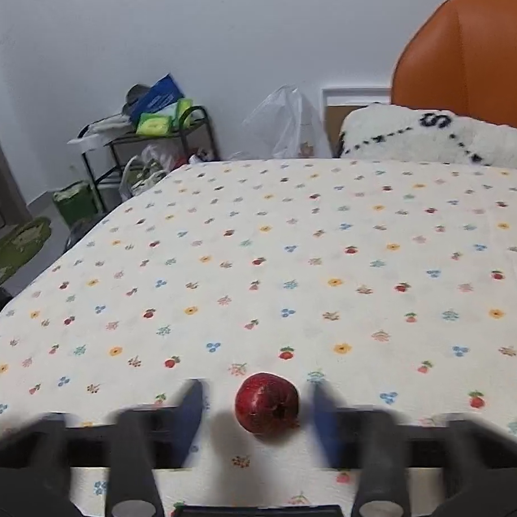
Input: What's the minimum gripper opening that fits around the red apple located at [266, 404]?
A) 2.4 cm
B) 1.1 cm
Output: A
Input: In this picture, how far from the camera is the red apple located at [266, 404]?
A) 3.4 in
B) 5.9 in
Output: B
